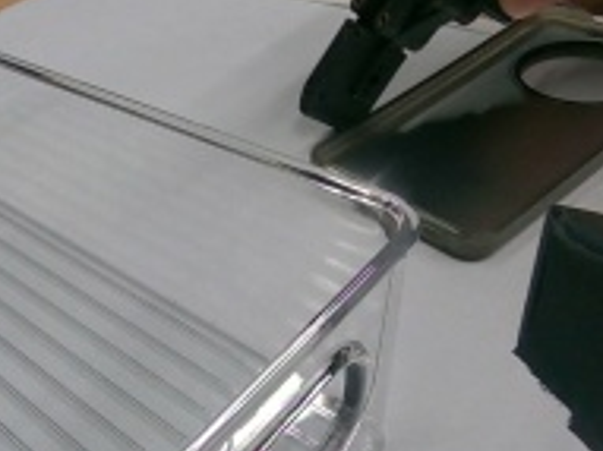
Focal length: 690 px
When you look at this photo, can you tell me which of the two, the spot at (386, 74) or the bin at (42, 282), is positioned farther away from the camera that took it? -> The spot at (386, 74).
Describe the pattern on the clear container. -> The clear container has a pattern of parallel ridges or lines.
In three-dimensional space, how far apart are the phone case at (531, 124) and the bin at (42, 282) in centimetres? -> Approx. 20.3 centimetres.
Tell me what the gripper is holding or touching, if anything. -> It isn't clear from this view that the gripper is holding or touching anything.
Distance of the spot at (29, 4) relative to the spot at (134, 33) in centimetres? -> Approx. 10.0 centimetres.
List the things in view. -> A clear plastic container, a dark translucent phone case, a black jointed object, a dark object at the right edge, part of what looks like a finger at the top, and a white surface are in view.
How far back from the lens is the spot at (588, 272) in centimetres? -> Approx. 8.9 centimetres.
